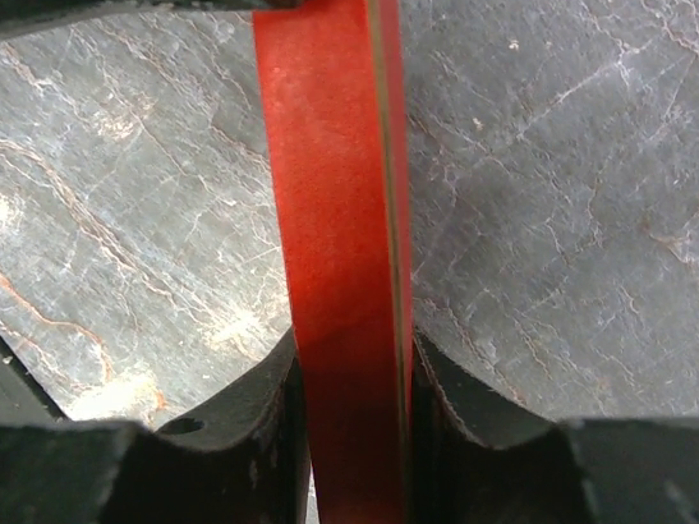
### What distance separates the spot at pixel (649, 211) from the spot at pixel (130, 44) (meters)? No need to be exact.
0.18

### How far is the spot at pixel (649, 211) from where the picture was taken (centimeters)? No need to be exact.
17

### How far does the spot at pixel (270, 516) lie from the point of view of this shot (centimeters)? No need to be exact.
6

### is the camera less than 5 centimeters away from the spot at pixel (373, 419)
no

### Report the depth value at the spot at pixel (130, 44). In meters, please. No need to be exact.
0.17

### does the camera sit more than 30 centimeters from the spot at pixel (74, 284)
no

